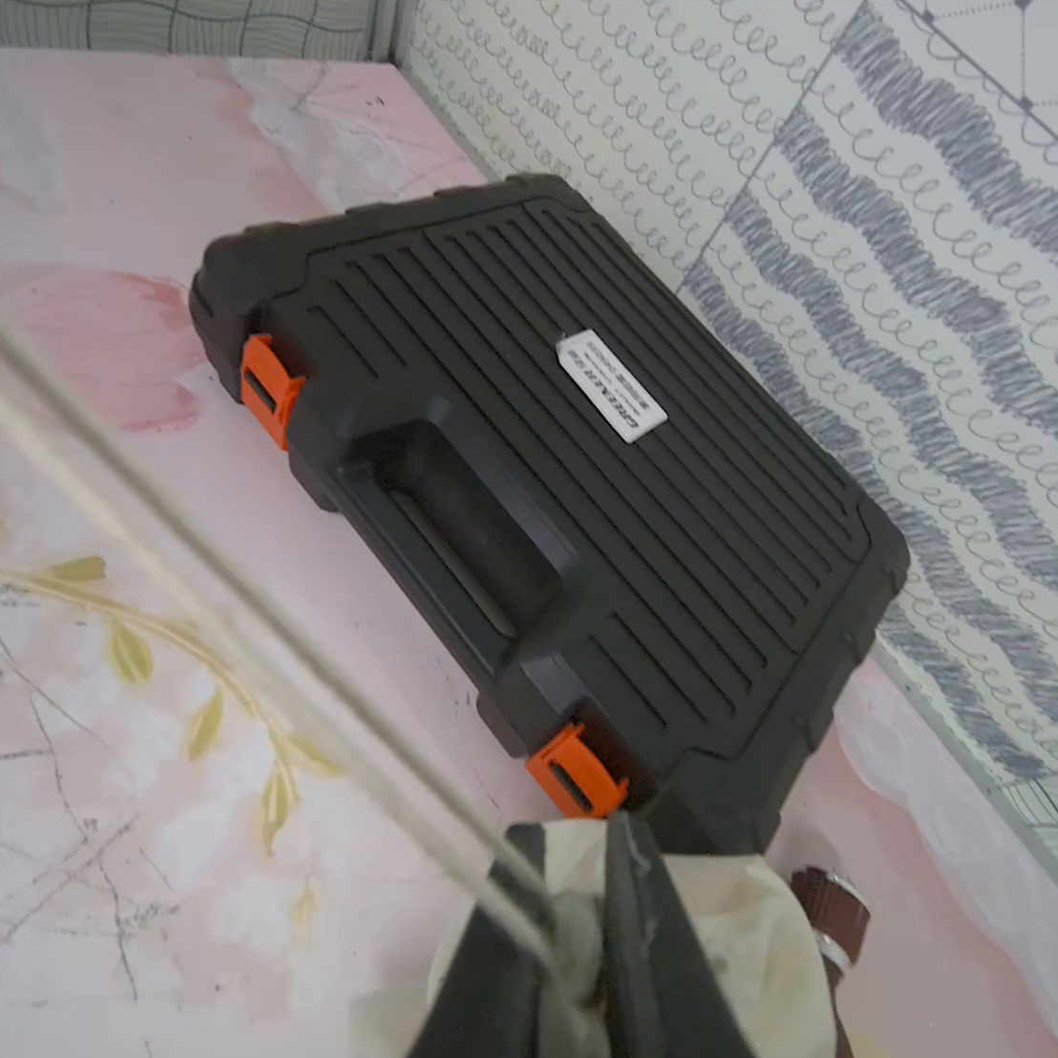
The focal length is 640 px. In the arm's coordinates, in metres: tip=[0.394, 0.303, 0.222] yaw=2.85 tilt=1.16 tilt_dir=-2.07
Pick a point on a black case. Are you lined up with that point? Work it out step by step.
Black case: at (651, 586)
Spot straight below the gripper: (338, 949)
Error right in the image ≈ 0.102 m
Error up in the image ≈ 0.134 m
Image right, in the arm's axes = (cos(yaw), sin(yaw)) = (cos(2.85), sin(2.85)) = (-0.958, 0.287)
Image up, in the arm's axes = (-sin(yaw), cos(yaw)) = (-0.287, -0.958)
Move = error right × image right + error up × image up = 0.102 × (-0.958, 0.287) + 0.134 × (-0.287, -0.958) = (-0.136, -0.099) m
Goal = tip + move = (0.394, 0.303) + (-0.136, -0.099) = (0.258, 0.204) m
Length of the move = √((-0.136)² + (-0.099)²) = 0.168 m
Lined up (within 0.02 m)? 0.168 ≥ 0.02, so no
